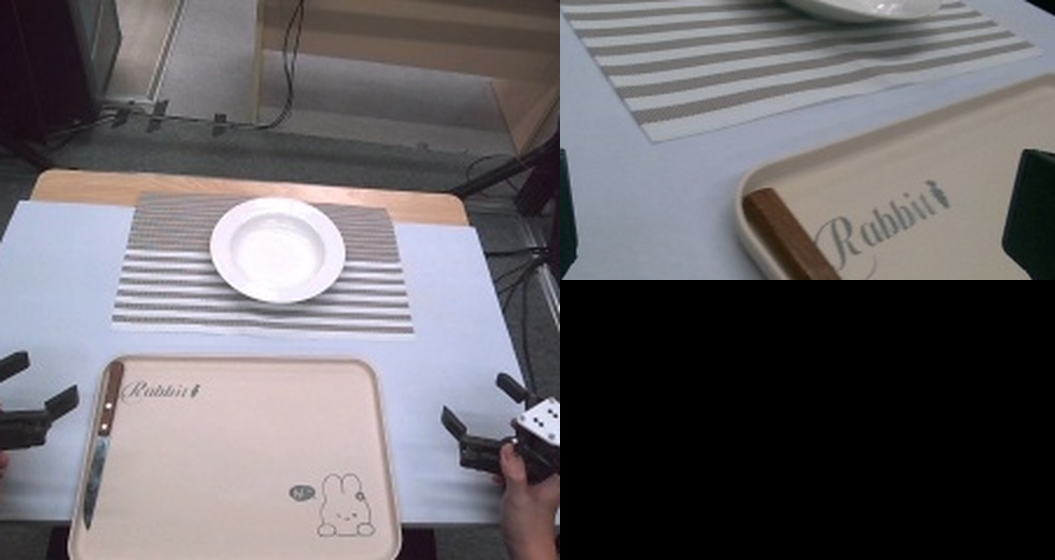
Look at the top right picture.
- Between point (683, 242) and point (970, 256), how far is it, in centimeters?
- Around 14.0 centimeters.
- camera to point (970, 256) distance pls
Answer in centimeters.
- Maybe 22.8 centimeters.
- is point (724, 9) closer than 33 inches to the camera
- yes
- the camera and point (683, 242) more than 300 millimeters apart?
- no
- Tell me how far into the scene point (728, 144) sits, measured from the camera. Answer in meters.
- 0.236 meters.
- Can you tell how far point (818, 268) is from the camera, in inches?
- That's 6.9 inches.
